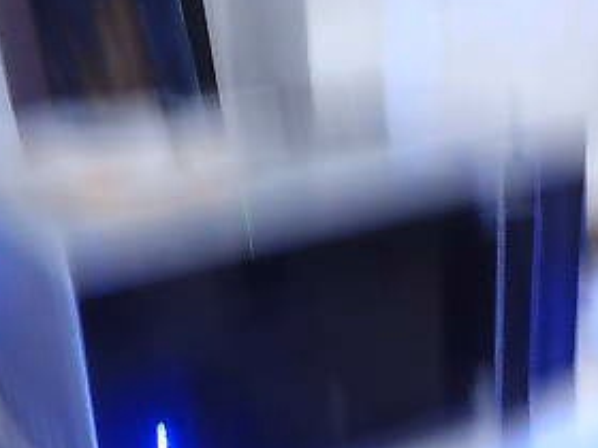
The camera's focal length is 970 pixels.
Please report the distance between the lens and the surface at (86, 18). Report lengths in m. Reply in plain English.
I'd estimate 1.073 m.
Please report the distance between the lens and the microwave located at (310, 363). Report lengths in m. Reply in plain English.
I'd estimate 0.737 m.
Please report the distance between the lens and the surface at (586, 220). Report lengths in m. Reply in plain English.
I'd estimate 0.826 m.
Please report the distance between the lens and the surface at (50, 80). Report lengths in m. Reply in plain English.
I'd estimate 1.060 m.
